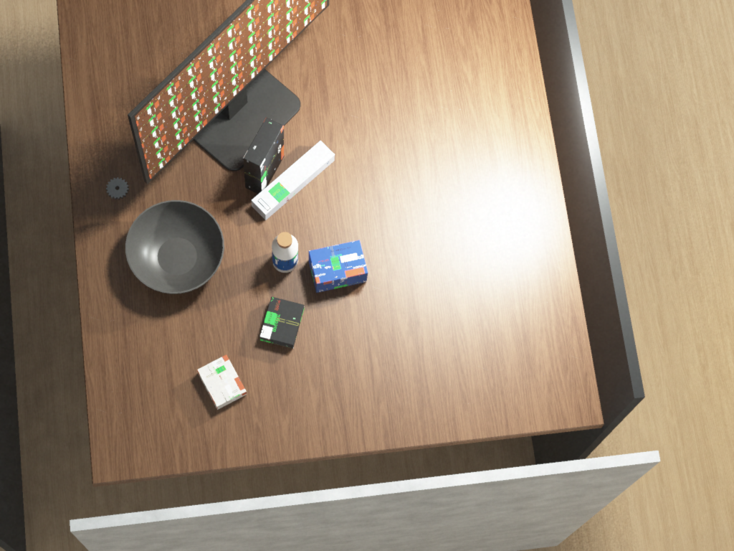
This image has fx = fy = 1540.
(1) From the camera, how far is the monitor @ column 223, row 88?
Solution: Around 3.03 m.
(2) Tell me how far into the scene the box @ column 282, row 322 sits, measured from the camera.
Solution: Around 3.08 m.
(3) Say the depth of point column 94, row 179.
Solution: Around 3.18 m.
(4) Of point column 672, row 524 and point column 313, row 255, which is a longer way from the camera?
Solution: Point column 672, row 524.
(5) Which is nearer to us in this shot, point column 183, row 225 or point column 642, row 446?
Solution: Point column 183, row 225.
(6) what is distance of point column 471, row 371 to the camera
Solution: Around 3.10 m.
